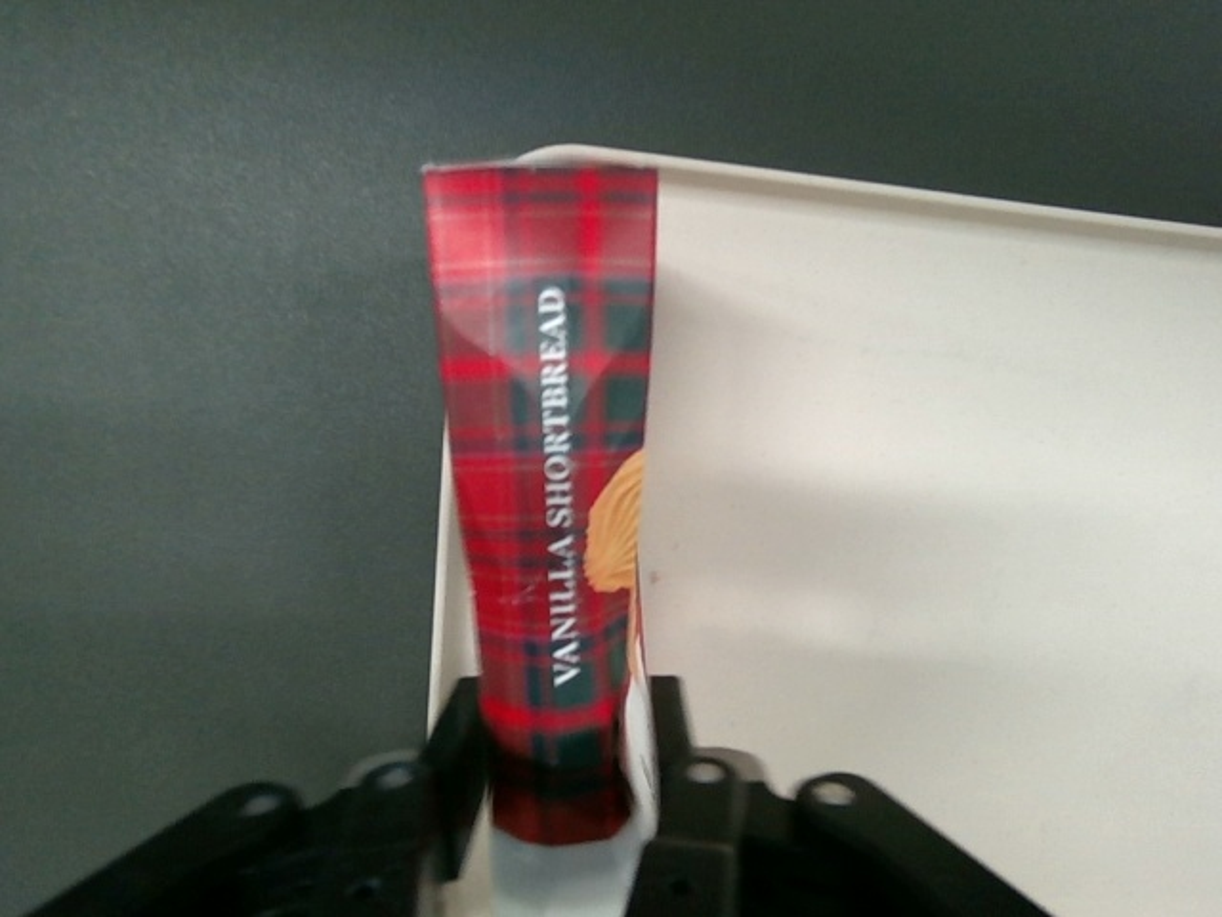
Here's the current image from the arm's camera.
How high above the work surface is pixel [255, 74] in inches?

0.0 in

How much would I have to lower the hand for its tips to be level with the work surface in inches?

2.8 in

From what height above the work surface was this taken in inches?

9.0 in

